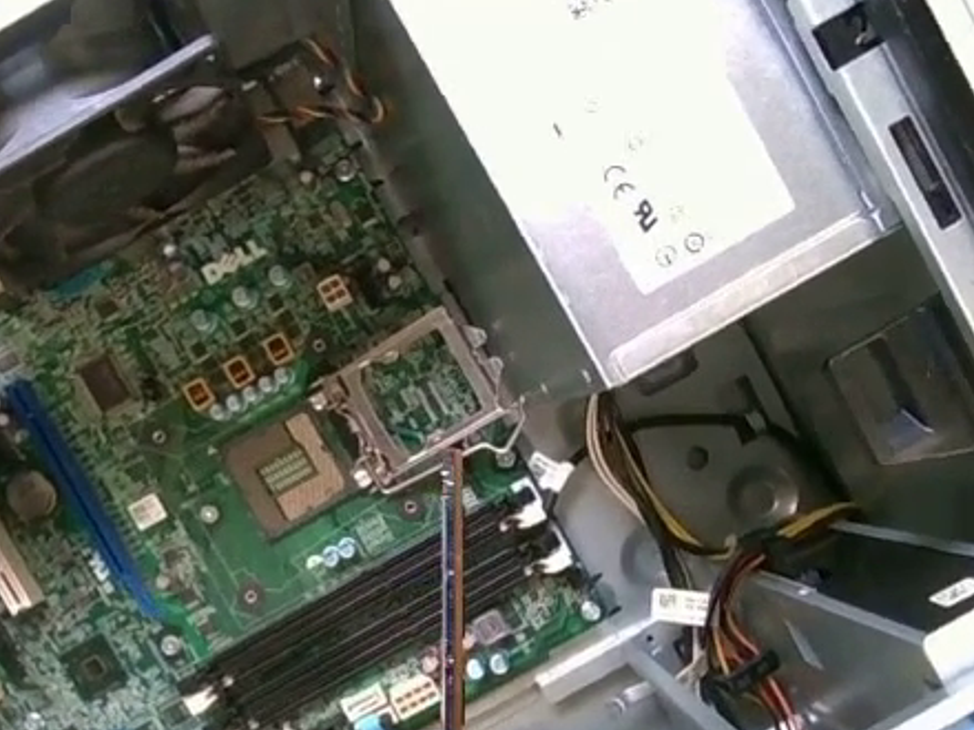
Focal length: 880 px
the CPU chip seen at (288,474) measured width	40 millimeters
